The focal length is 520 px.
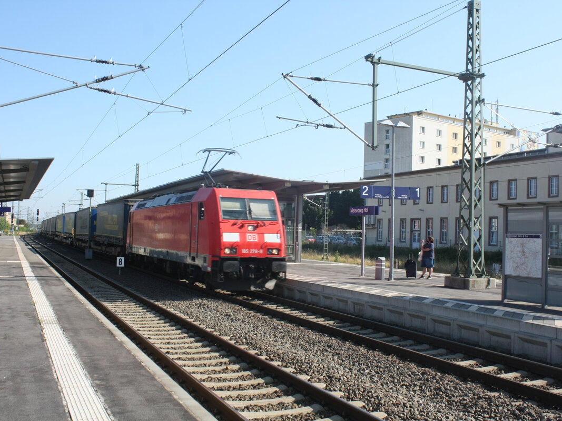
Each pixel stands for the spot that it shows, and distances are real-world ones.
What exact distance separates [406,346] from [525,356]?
1912mm

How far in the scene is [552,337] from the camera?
808cm

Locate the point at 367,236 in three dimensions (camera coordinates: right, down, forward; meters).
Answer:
(9.19, 2.70, 55.15)

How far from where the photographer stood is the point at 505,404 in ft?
19.4

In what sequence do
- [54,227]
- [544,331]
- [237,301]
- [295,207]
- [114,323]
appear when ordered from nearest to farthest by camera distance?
[544,331] < [114,323] < [237,301] < [295,207] < [54,227]

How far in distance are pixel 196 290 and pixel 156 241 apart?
420 centimetres

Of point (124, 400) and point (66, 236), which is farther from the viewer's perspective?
point (66, 236)

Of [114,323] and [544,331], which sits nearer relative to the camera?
[544,331]

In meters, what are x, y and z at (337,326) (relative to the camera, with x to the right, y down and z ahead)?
(1.19, 2.43, 10.93)

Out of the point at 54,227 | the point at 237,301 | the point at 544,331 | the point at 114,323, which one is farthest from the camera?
the point at 54,227

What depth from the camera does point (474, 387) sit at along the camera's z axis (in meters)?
6.57

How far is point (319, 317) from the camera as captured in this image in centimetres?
1210

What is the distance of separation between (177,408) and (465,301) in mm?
8635

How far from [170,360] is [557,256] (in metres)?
8.14

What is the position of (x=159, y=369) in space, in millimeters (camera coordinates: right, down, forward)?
(-1565, 2054, 6818)

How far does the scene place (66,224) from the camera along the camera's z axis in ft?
168

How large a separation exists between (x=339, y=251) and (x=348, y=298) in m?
34.0

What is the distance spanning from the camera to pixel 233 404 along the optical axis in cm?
576

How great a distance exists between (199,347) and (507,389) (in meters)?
4.91

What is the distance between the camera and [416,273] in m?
22.1

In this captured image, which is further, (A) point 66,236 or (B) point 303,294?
(A) point 66,236

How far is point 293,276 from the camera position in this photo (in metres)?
17.4

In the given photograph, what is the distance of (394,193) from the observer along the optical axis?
18275 millimetres
